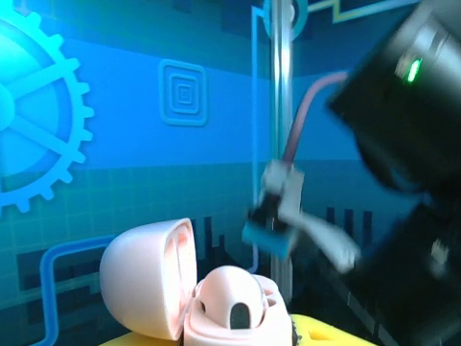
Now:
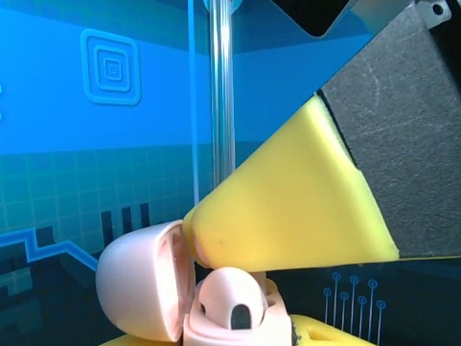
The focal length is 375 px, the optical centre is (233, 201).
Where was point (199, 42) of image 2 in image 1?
[261, 67]
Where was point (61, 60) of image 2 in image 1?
[142, 87]
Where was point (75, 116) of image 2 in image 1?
[151, 136]
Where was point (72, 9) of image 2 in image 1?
[153, 42]
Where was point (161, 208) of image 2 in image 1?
[222, 221]
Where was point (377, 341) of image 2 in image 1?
out of view
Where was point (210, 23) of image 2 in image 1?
[271, 49]
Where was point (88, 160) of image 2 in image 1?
[161, 175]
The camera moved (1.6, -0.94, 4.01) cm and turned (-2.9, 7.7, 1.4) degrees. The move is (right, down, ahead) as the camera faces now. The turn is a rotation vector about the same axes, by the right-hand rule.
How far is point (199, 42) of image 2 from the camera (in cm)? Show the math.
Match in image 1: (261, 67)
Lens distortion: small
Without the rotation = (261, 67) rotated by (2.9, -7.7, -1.4) degrees = (207, 45)
Disparity in x = 207 − 199 = 8 px, too small to triangulate
Depth by eye ≈ 79.6 cm
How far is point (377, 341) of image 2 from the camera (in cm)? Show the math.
Match in image 1: out of view, so can't triangulate
Depth by eye ≈ 74.4 cm
